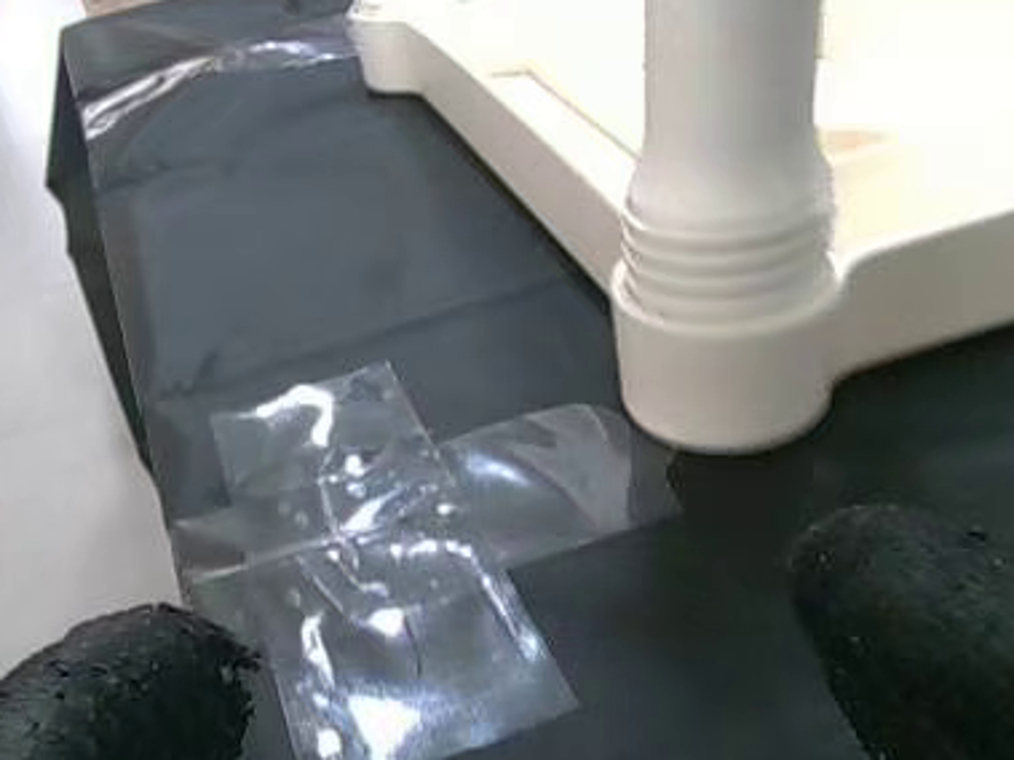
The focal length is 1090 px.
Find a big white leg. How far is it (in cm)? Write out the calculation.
Location: (723, 287)
Edge pixels: (638, 169), (828, 169)
Size in pixels = 828 - 638 = 190 px
True size ≈ 4.0 cm
Distance = focal length · true size / size in pixels = 1090 · 4.0 / 190 = 22.9 cm
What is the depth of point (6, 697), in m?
0.077
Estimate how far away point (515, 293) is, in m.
0.350
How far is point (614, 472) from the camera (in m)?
0.269
